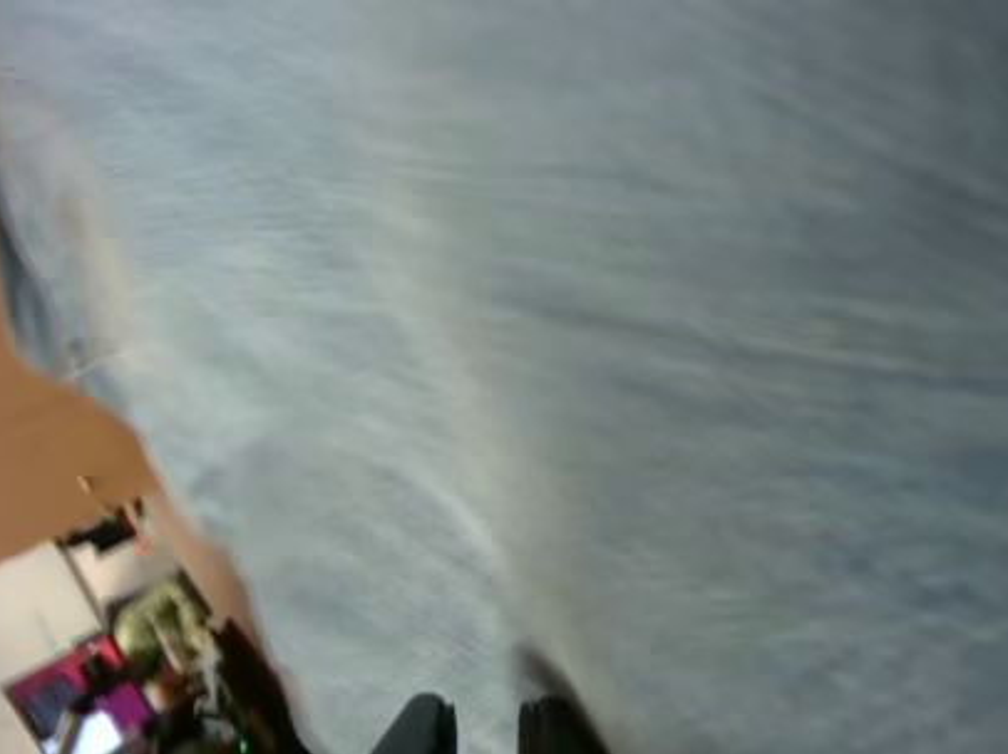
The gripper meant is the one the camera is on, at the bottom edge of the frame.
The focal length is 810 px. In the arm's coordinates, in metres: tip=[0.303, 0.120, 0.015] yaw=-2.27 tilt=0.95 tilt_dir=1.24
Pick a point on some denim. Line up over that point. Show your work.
Denim: at (676, 343)
Where the gripper would land: (554, 688)
Gap right in the image ≈ -0.001 m
Gap up in the image ≈ 0.046 m
Image right, in the arm's axes = (cos(yaw), sin(yaw)) = (cos(-2.27), sin(-2.27)) = (-0.644, -0.765)
Image up, in the arm's axes = (-sin(yaw), cos(yaw)) = (0.765, -0.644)
Move = gap right × image right + gap up × image up = -0.001 × (-0.644, -0.765) + 0.046 × (0.765, -0.644) = (0.036, -0.029) m
Goal = tip + move = (0.303, 0.120) + (0.036, -0.029) = (0.339, 0.091) m
Distance to move = √(0.036² + (-0.029)²) = 0.046 m
Lined up to begin with (within 0.02 m)? 0.046 ≥ 0.02, so no
